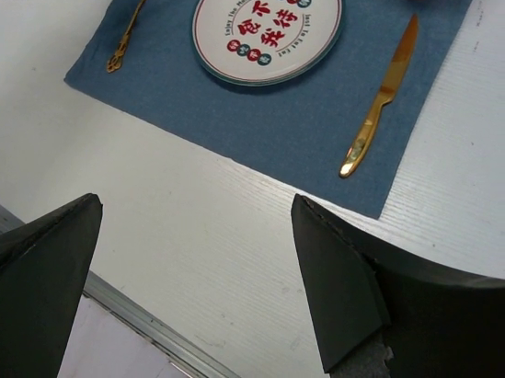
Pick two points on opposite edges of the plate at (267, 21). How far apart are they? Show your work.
Real size: about 19.5 cm
Opposite edges: (193, 19), (341, 19)
Apparent size = 341 - 193 = 148 px
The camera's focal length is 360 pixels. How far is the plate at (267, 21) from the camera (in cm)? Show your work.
Distance = focal length * real size / apparent size = 360 * 19.5 / 148 = 47.4 cm
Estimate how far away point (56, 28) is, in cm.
60.1
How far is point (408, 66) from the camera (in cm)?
40.8
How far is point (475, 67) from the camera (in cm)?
38.8
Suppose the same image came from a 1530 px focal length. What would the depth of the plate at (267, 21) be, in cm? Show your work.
Distance = focal length * real size / apparent size = 1530 * 19.5 / 148 = 201.6 cm
